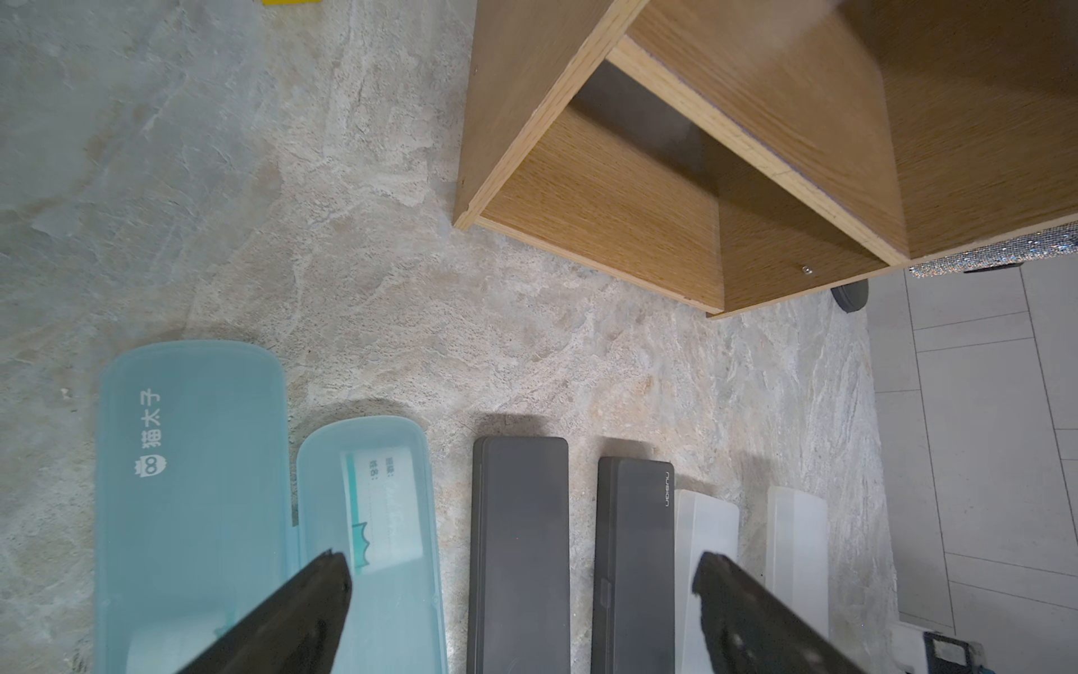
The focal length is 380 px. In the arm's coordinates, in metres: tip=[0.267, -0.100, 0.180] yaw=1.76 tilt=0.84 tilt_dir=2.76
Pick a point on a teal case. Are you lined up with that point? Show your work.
Teal case: at (200, 543)
Going straight down, the gripper lands at: (393, 492)
Offset right in the image ≈ -0.087 m
Offset up in the image ≈ -0.016 m
Image right, in the arm's axes = (cos(yaw), sin(yaw)) = (cos(1.76), sin(1.76)) = (-0.188, 0.982)
Image up, in the arm's axes = (-sin(yaw), cos(yaw)) = (-0.982, -0.188)
Move = offset right × image right + offset up × image up = -0.087 × (-0.188, 0.982) + (-0.016) × (-0.982, -0.188) = (0.032, -0.082) m
Goal = tip + move = (0.267, -0.100) + (0.032, -0.082) = (0.299, -0.182) m
Length of the move = √(0.032² + (-0.082)²) = 0.088 m
Lined up (within 0.02 m)? 0.088 ≥ 0.02, so no
